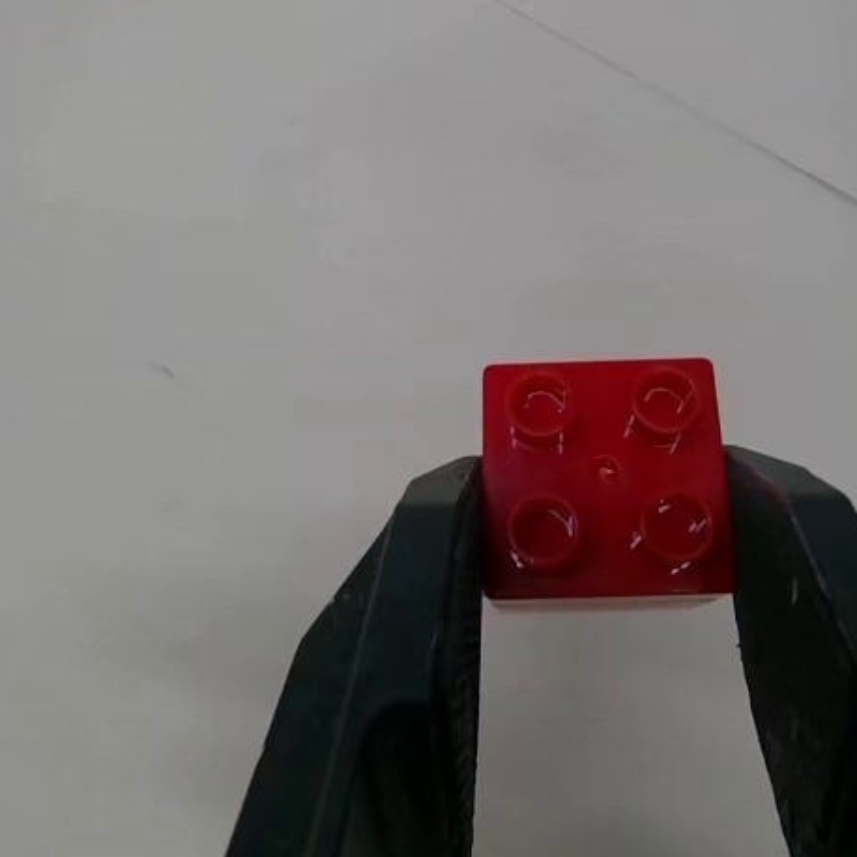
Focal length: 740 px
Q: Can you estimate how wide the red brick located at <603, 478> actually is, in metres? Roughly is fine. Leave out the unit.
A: 0.03
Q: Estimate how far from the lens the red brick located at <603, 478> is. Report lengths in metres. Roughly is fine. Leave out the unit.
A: 0.09
